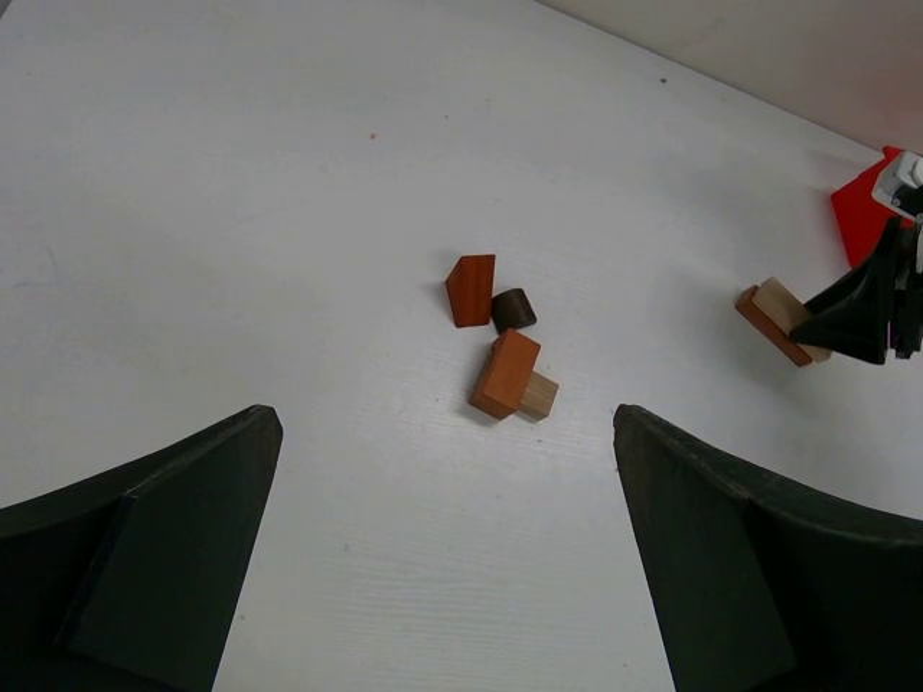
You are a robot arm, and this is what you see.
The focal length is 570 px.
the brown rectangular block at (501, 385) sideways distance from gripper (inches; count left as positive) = -1.3
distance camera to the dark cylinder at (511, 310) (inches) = 17.7
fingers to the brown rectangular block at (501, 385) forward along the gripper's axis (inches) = 6.3
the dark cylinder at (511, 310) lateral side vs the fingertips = right
